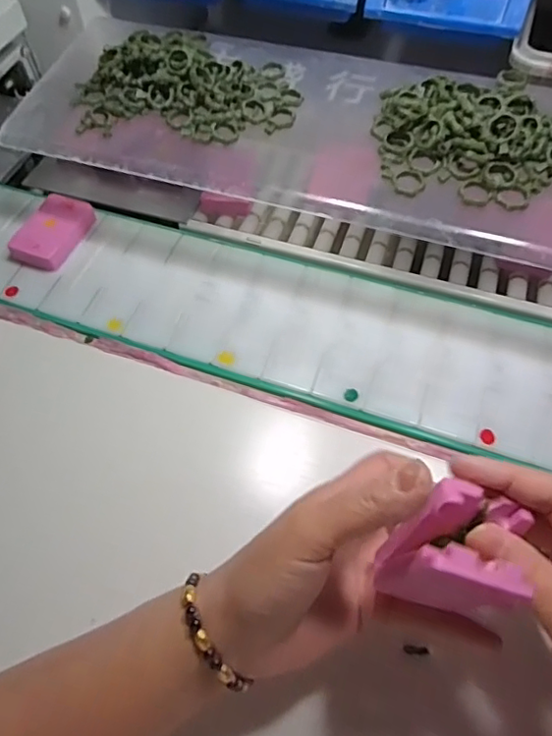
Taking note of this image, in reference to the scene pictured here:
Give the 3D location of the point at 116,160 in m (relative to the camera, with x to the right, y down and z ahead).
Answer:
(-0.119, -0.157, 0.393)

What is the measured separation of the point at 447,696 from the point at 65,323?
0.349 metres

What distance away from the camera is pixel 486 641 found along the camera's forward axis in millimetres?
277

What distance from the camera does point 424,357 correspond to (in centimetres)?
40.5

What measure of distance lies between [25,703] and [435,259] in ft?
1.322

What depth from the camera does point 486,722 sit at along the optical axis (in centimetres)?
30.8

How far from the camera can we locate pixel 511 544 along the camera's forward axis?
249 mm

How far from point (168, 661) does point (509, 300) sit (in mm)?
350

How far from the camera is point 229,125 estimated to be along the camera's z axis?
1.284 ft

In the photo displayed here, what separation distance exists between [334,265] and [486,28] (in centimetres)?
21.3

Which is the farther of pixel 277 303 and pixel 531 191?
pixel 277 303

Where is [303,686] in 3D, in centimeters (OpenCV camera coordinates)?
(1.5, 17.0, 31.8)

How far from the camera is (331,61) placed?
0.433 meters

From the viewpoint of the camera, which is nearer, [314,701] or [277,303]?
[314,701]

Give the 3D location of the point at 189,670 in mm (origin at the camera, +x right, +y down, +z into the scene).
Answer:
(-39, 130, 255)

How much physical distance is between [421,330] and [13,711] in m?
0.329

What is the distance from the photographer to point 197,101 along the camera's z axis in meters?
0.399

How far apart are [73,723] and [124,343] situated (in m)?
0.244

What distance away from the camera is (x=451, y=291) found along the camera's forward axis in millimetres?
441

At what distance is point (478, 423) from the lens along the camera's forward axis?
1.254 feet

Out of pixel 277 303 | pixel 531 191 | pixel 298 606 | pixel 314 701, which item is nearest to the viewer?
pixel 298 606

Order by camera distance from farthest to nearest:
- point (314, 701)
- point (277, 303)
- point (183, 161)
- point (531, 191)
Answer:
point (277, 303) > point (183, 161) > point (531, 191) > point (314, 701)

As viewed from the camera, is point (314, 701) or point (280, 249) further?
point (280, 249)
